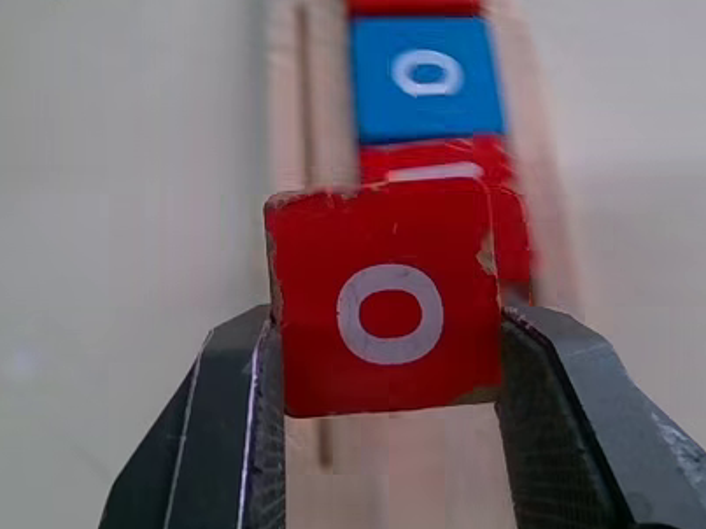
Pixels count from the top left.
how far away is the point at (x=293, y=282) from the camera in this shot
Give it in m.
0.096
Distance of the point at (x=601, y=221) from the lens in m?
0.153
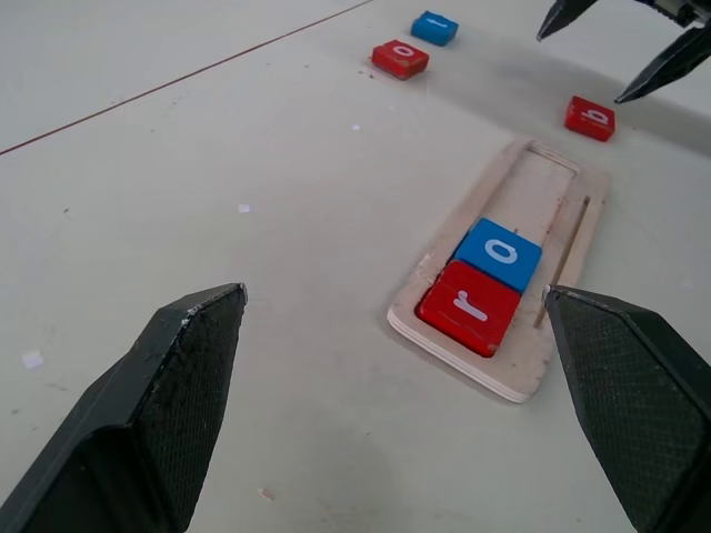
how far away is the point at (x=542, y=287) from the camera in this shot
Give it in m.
0.183
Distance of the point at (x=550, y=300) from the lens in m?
0.101
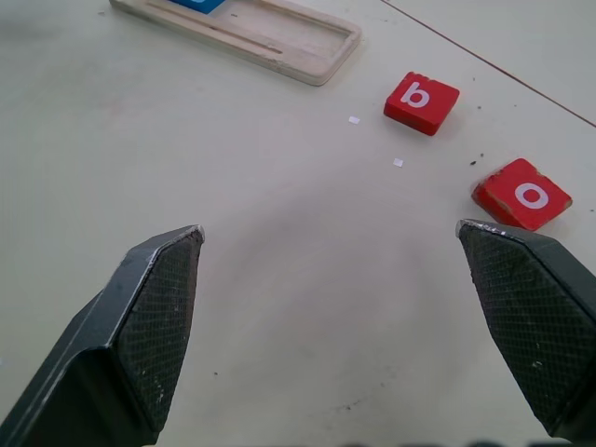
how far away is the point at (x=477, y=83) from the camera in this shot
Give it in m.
0.206
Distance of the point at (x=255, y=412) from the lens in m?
0.120
